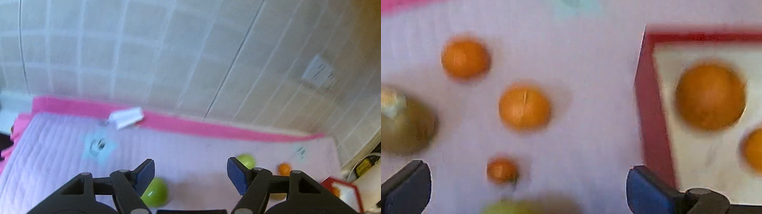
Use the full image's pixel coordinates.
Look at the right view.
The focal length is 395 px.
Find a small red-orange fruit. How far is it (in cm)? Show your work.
Position in the image: (503, 170)
Opposite edges: (486, 171), (519, 171)
Apparent span = 519 - 486 = 33 px
True span ≈ 2.4 cm
Depth = focal length * true span / apparent span = 395 * 2.4 / 33 = 28.7 cm
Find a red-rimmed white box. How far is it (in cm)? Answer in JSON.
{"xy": [655, 124], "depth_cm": 26.1}
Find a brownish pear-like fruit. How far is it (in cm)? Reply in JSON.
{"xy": [396, 122], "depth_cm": 27.2}
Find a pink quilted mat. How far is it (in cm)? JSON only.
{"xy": [613, 19], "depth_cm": 37.5}
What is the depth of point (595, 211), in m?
0.266
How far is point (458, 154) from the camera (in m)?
0.298
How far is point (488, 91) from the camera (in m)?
0.335
